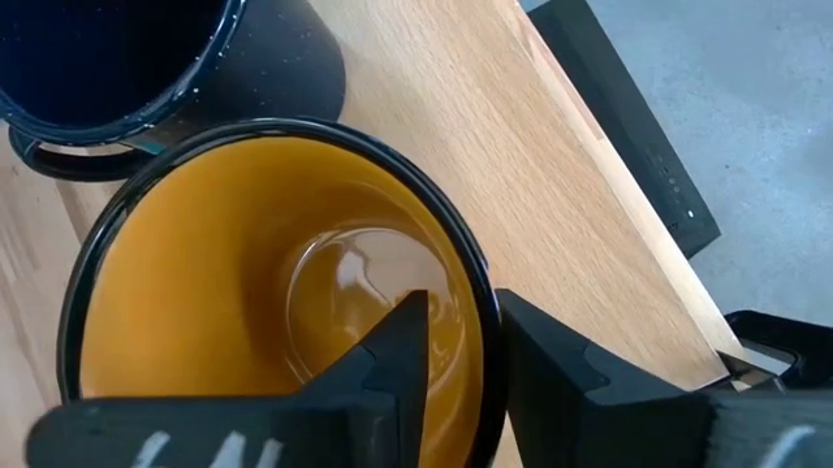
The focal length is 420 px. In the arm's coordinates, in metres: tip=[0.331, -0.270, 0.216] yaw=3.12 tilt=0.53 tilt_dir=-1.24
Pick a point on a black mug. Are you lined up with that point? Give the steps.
Black mug: at (128, 72)
Spot straight below the gripper: (465, 308)
Error right in the image ≈ -0.130 m
Error up in the image ≈ 0.087 m
Image right, in the arm's axes = (cos(yaw), sin(yaw)) = (cos(3.12), sin(3.12)) = (-1.000, 0.022)
Image up, in the arm's axes = (-sin(yaw), cos(yaw)) = (-0.022, -1.000)
Move = error right × image right + error up × image up = -0.130 × (-1.000, 0.022) + 0.087 × (-0.022, -1.000) = (0.128, -0.090) m
Target = tip + move = (0.331, -0.270) + (0.128, -0.090) = (0.459, -0.360) m
Distance to move = √(0.128² + (-0.090)²) = 0.156 m
Lined up (within 0.02 m)? 0.156 ≥ 0.02, so no
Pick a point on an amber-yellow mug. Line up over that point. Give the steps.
Amber-yellow mug: at (276, 232)
Spot straight below the gripper: (465, 308)
Error right in the image ≈ -0.062 m
Error up in the image ≈ 0.023 m
Image right, in the arm's axes = (cos(yaw), sin(yaw)) = (cos(3.12), sin(3.12)) = (-1.000, 0.022)
Image up, in the arm's axes = (-sin(yaw), cos(yaw)) = (-0.022, -1.000)
Move = error right × image right + error up × image up = -0.062 × (-1.000, 0.022) + 0.023 × (-0.022, -1.000) = (0.061, -0.024) m
Target = tip + move = (0.331, -0.270) + (0.061, -0.024) = (0.392, -0.294) m
Distance to move = √(0.061² + (-0.024)²) = 0.066 m
Lined up already (within 0.02 m)? 0.066 ≥ 0.02, so no
